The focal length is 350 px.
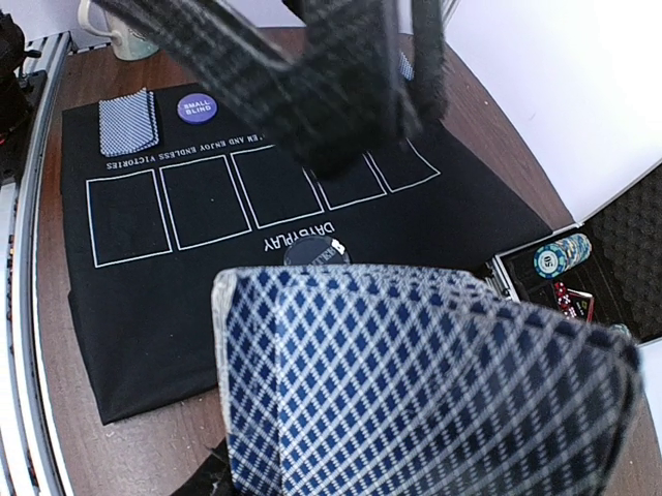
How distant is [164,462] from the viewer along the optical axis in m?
0.21

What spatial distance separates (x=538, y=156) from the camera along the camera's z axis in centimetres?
52.2

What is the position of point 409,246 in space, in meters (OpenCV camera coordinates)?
(0.073, 0.001, 0.345)

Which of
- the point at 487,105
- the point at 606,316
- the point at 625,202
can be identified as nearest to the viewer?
the point at 625,202

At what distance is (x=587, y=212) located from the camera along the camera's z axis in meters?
0.45

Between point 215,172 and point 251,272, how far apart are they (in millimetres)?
308

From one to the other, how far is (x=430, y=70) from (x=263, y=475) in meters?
0.13

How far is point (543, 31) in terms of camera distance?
1.429 feet

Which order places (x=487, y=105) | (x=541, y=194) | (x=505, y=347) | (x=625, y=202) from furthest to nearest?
(x=487, y=105)
(x=541, y=194)
(x=625, y=202)
(x=505, y=347)

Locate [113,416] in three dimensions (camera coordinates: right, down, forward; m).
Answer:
(-0.168, 0.130, 0.206)

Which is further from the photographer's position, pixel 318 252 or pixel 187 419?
pixel 318 252

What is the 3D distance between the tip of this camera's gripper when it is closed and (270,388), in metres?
0.04

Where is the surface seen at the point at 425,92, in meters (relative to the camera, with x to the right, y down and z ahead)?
(0.031, -0.053, 0.112)

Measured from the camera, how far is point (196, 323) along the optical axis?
0.868 ft

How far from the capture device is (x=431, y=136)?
0.45 meters

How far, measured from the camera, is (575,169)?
18.15 inches

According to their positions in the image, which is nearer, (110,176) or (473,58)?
(110,176)

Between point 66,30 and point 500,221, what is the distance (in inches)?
27.93

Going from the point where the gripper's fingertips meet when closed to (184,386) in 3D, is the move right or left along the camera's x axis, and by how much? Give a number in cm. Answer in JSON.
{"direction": "left", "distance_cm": 11.7}

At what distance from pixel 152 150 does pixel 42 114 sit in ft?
0.61

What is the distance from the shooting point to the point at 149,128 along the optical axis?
12.78 inches

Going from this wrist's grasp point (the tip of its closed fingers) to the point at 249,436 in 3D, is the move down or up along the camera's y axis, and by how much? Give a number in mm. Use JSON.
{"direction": "up", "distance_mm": 16}

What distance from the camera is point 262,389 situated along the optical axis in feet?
0.20

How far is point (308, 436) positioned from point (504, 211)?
1.206ft

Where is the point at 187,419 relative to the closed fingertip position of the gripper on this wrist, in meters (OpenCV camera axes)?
(-0.119, 0.083, 0.145)

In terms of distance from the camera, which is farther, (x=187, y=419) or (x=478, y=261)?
(x=478, y=261)

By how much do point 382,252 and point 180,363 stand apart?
208 mm
